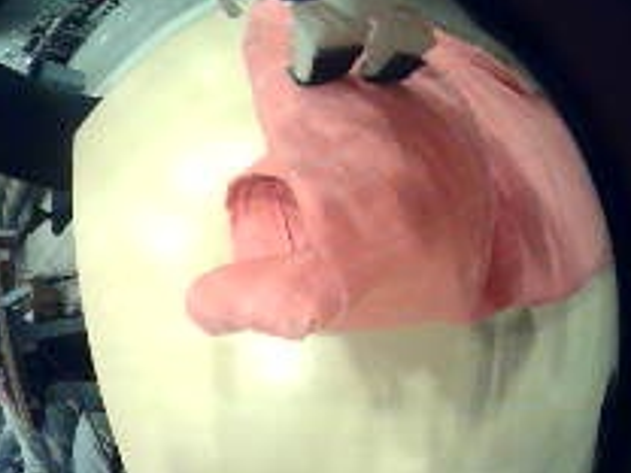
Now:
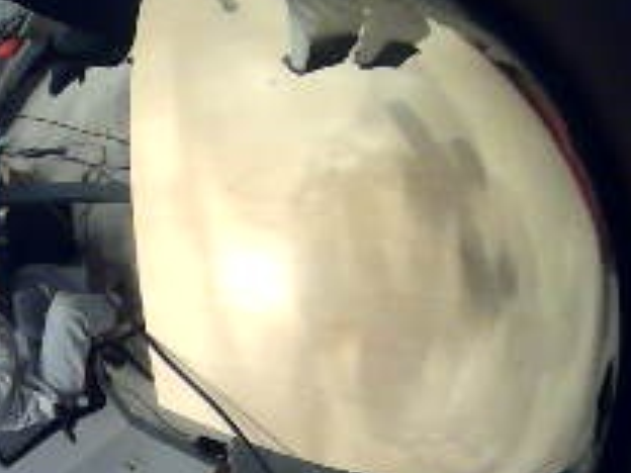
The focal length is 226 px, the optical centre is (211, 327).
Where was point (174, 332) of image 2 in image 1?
out of view
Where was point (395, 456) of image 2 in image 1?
out of view
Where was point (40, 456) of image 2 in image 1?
out of view
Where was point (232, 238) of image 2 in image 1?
[158, 467]
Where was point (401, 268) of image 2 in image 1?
out of view
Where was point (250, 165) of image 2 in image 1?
[156, 437]
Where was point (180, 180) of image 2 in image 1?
[129, 429]
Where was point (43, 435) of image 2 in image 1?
out of view
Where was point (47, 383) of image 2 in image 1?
out of view
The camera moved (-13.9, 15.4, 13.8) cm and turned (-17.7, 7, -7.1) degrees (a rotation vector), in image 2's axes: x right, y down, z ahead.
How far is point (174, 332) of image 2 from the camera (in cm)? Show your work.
Same point in image 1: out of view, so can't triangulate
Depth by eye: about 22.8 cm
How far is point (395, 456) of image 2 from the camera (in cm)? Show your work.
Same point in image 1: out of view, so can't triangulate
Depth by eye: about 14.8 cm
